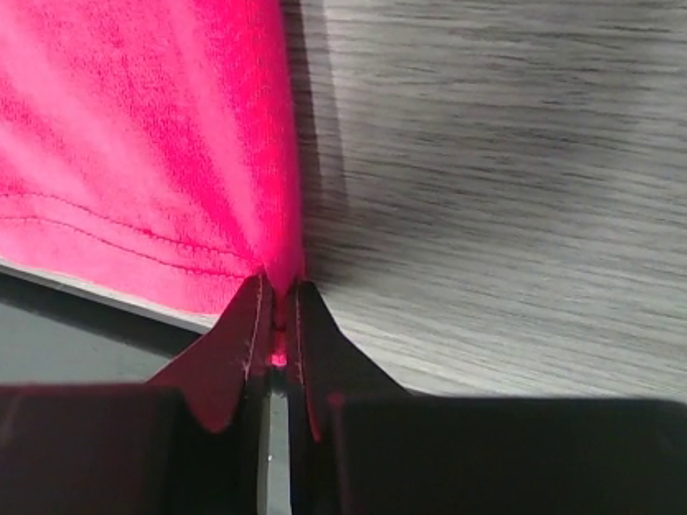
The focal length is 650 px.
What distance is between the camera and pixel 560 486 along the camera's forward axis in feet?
0.109

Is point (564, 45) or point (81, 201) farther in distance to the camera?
point (81, 201)

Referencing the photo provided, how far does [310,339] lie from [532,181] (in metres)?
0.048

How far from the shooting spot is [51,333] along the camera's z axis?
0.738 ft

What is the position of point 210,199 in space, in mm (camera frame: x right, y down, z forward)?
(-29, -13, 139)

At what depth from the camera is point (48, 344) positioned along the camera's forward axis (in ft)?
0.754

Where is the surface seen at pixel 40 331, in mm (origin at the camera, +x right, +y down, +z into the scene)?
(-110, 27, 228)

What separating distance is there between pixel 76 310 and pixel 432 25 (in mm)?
163

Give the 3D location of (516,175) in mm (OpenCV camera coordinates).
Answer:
(30, -14, 114)

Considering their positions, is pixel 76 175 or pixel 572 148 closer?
pixel 572 148

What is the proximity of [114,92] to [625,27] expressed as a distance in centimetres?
9.7

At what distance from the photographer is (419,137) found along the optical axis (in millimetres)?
117

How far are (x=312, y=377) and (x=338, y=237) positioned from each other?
5.9 centimetres

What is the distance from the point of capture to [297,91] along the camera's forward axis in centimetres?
12.1

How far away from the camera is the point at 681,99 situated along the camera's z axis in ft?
0.313

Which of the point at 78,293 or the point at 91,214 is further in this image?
the point at 78,293

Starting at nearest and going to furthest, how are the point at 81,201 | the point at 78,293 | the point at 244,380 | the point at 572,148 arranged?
1. the point at 244,380
2. the point at 572,148
3. the point at 81,201
4. the point at 78,293

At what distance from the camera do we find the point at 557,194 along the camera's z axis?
0.114 meters

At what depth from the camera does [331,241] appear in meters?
0.143

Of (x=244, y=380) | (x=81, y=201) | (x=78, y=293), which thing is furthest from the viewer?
(x=78, y=293)

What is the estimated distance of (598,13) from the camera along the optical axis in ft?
0.302

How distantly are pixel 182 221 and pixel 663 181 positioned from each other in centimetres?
9.7
